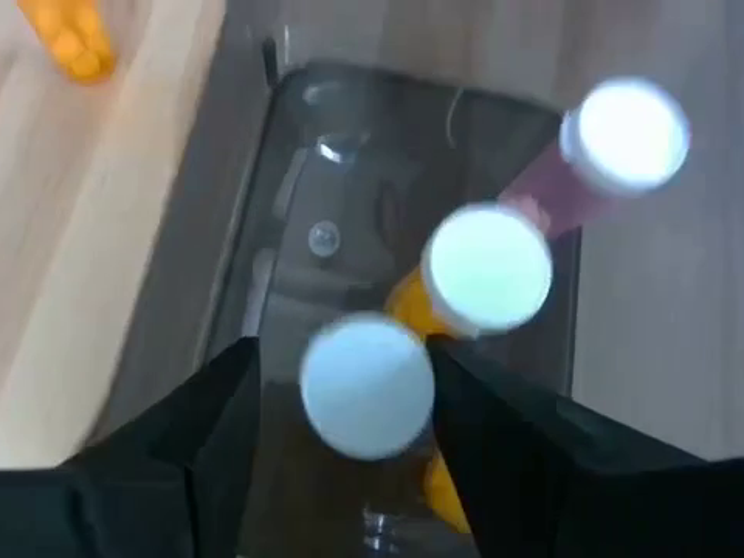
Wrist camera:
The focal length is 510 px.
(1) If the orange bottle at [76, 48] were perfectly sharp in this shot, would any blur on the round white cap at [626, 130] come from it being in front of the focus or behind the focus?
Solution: In front of the focus.
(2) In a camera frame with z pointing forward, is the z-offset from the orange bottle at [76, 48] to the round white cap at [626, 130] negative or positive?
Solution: Negative.
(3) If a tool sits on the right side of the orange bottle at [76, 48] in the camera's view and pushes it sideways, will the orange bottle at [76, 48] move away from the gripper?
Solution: Yes.
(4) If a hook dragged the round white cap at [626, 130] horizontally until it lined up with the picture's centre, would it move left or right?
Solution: Left.
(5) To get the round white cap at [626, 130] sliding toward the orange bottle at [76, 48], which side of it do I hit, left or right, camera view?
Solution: Right.
